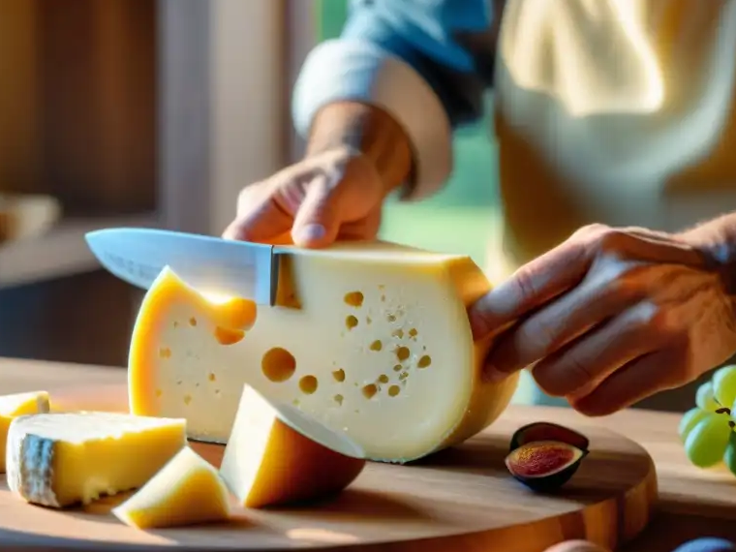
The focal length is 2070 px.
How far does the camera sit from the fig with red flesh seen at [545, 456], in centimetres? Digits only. 120
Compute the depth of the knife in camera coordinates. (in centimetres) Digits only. 135
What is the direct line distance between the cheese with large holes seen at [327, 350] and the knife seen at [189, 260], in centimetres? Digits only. 11
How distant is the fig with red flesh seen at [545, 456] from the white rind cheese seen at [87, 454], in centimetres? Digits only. 27
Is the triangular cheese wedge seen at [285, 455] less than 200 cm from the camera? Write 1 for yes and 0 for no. 1
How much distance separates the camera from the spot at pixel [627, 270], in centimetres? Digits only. 124
